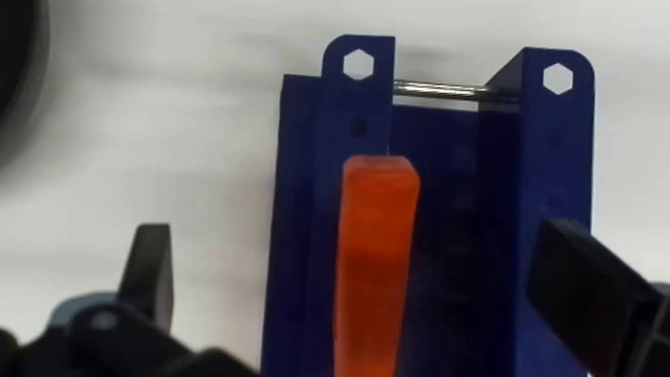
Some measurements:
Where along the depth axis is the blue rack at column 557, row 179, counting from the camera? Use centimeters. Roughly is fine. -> roughly 24cm
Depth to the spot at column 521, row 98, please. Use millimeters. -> roughly 241mm
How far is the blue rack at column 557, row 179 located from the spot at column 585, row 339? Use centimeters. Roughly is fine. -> roughly 10cm
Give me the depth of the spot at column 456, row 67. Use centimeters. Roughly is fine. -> roughly 31cm
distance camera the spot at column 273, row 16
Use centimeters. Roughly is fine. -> roughly 32cm
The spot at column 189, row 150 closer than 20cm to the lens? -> no
